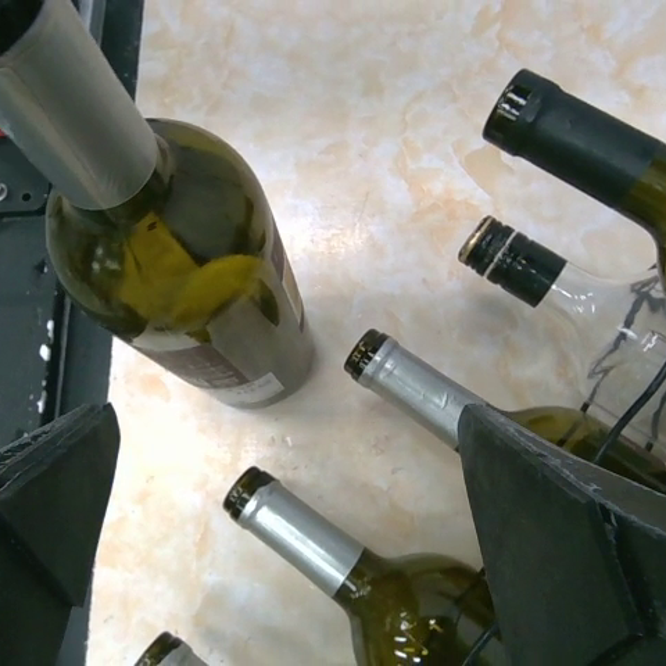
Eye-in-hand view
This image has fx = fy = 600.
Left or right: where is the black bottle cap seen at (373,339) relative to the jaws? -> right
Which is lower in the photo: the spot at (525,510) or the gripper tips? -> the spot at (525,510)
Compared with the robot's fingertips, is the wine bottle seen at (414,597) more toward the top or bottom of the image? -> bottom
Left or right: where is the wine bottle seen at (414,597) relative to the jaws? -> right
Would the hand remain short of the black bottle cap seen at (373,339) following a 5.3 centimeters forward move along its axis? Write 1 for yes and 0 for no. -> 1
